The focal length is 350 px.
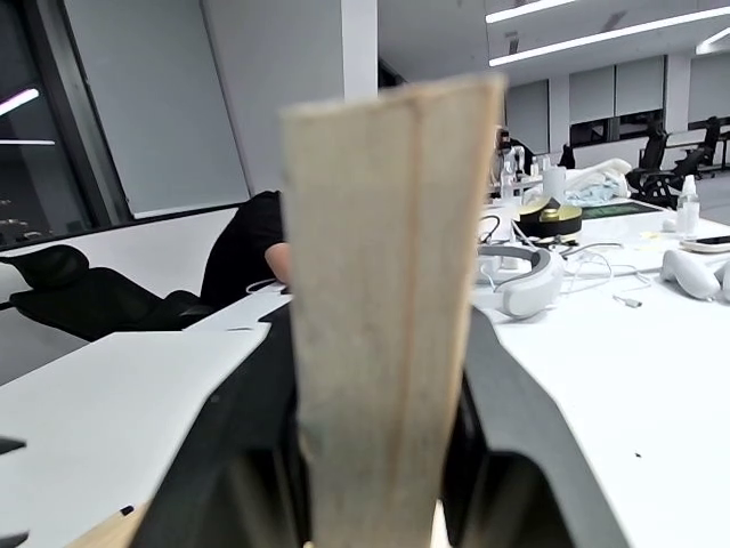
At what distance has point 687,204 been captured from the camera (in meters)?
0.76

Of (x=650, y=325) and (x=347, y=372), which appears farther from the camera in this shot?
(x=650, y=325)

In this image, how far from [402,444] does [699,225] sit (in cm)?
111.2

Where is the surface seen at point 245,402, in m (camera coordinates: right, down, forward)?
(-0.023, 0.020, 0.062)

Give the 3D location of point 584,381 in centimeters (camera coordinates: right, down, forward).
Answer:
(21.0, 9.1, 34.3)

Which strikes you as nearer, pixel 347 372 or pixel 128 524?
pixel 347 372

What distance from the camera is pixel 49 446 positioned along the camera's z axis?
370 mm

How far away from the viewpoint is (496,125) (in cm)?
4.9

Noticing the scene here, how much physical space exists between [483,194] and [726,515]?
284 millimetres

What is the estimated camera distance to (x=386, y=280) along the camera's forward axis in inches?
2.16

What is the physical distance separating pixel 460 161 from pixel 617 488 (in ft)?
0.91

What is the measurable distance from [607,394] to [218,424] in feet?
1.19

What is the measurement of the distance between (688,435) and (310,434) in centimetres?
33.0

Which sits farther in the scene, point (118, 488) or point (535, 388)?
point (118, 488)

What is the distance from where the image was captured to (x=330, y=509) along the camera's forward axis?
0.07 m

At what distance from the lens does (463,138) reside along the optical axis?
0.05 meters

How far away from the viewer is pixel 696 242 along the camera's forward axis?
70.3 cm

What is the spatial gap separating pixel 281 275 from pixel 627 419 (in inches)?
33.23

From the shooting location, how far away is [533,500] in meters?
0.05

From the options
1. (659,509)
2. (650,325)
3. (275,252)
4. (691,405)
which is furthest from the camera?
(275,252)

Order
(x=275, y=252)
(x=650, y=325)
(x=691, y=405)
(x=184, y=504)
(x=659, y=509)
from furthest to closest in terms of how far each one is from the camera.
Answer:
(x=275, y=252) > (x=650, y=325) > (x=691, y=405) > (x=659, y=509) > (x=184, y=504)

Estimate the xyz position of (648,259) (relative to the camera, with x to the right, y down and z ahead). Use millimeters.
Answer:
(532, -57, 669)

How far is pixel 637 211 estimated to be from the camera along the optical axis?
3.795ft
